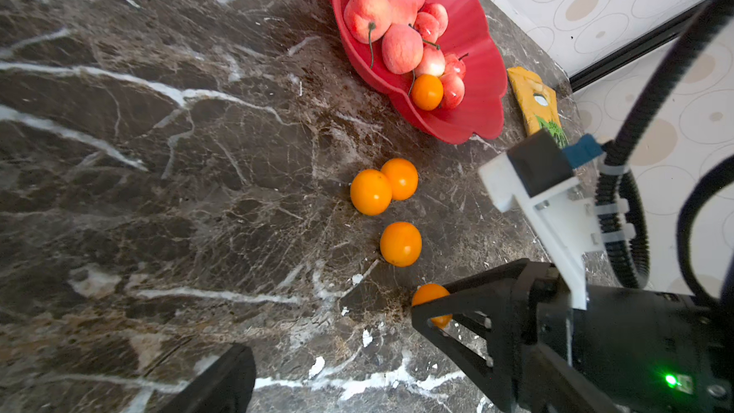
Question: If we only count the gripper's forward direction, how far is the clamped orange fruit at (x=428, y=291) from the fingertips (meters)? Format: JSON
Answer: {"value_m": 0.100}

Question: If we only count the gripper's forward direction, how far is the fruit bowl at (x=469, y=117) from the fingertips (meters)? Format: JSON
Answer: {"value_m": 0.261}

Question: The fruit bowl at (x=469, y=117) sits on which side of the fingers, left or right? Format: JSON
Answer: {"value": "right"}

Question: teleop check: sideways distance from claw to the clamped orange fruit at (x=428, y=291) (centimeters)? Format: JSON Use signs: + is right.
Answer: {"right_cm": 3.0}

